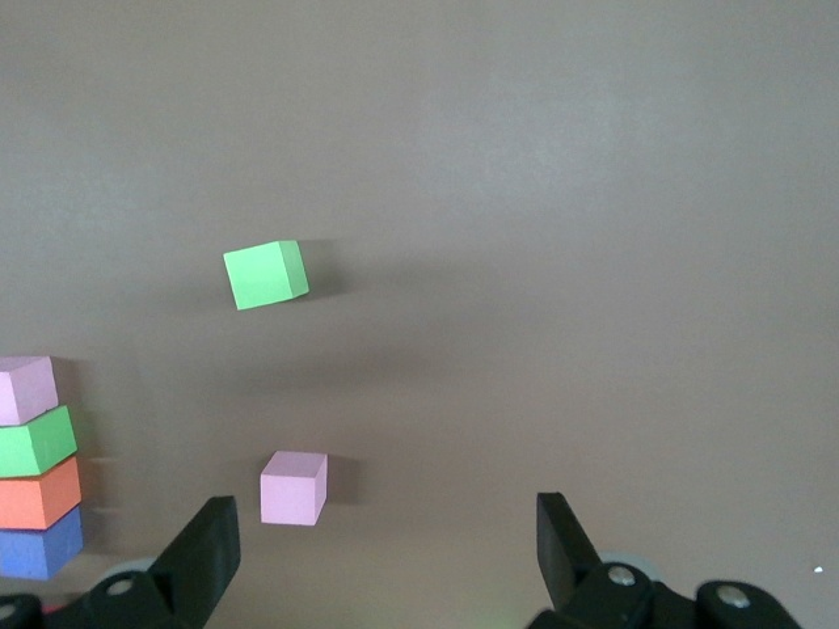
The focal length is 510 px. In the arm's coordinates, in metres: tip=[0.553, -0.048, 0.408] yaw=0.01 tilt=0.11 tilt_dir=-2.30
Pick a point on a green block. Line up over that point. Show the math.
Green block: pixel (266, 274)
Spot straight below the gripper: (437, 296)
Offset right in the picture ≈ -0.169 m
Offset up in the picture ≈ 0.033 m
Picture right, in the arm's axes = (cos(yaw), sin(yaw)) = (cos(0.01), sin(0.01)) = (1.000, 0.010)
Picture up, in the arm's axes = (-sin(yaw), cos(yaw)) = (-0.010, 1.000)
Move = offset right · picture right + offset up · picture up = -0.169 · (1.000, 0.010) + 0.033 · (-0.010, 1.000) = (-0.169, 0.031) m
New position = tip + move = (0.553, -0.048) + (-0.169, 0.031) = (0.384, -0.017) m
Distance to move = √((-0.169)² + 0.031²) = 0.172 m
Lined up already (within 0.02 m)? 0.172 ≥ 0.02, so no
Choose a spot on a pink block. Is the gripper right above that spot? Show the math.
Pink block: pixel (292, 481)
Spot straight below the gripper: (437, 296)
Offset right in the picture ≈ -0.158 m
Offset up in the picture ≈ -0.197 m
Picture right, in the arm's axes = (cos(yaw), sin(yaw)) = (cos(0.01), sin(0.01)) = (1.000, 0.010)
Picture up, in the arm's axes = (-sin(yaw), cos(yaw)) = (-0.010, 1.000)
Move = offset right · picture right + offset up · picture up = -0.158 · (1.000, 0.010) + (-0.197) · (-0.010, 1.000) = (-0.156, -0.199) m
New position = tip + move = (0.553, -0.048) + (-0.156, -0.199) = (0.397, -0.247) m
Distance to move = √((-0.156)² + (-0.199)²) = 0.253 m
Lined up (within 0.02 m)? 0.253 ≥ 0.02, so no
